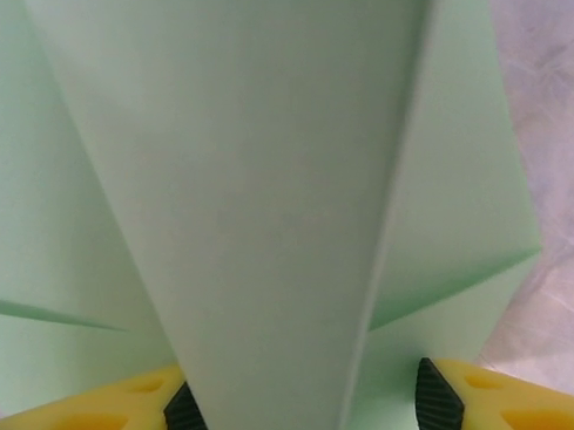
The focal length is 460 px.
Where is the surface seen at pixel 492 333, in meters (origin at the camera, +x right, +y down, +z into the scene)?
(0.043, 0.025, 0.096)

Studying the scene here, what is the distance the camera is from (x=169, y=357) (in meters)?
0.09

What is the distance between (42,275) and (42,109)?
2.9 centimetres

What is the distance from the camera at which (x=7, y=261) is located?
0.08m

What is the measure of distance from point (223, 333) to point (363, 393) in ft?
0.11

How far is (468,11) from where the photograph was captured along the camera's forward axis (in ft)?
0.24

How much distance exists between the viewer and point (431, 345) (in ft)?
0.30

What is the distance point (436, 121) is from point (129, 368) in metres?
0.07

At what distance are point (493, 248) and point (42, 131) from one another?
3.24 inches

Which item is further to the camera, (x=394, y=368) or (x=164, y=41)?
(x=394, y=368)

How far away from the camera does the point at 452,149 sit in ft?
0.26

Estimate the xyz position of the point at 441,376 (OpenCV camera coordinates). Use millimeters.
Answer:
(26, 28, 78)

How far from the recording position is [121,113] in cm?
7.4

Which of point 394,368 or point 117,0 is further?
point 394,368

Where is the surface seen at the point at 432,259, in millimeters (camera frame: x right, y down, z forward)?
(27, 8, 86)

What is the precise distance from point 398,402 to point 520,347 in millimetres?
29

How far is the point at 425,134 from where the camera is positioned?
0.256 ft

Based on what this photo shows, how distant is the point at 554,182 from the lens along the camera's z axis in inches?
3.35

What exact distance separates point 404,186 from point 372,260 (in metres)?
0.01

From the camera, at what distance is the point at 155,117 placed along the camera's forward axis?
0.242 ft

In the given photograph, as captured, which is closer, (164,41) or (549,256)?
(164,41)
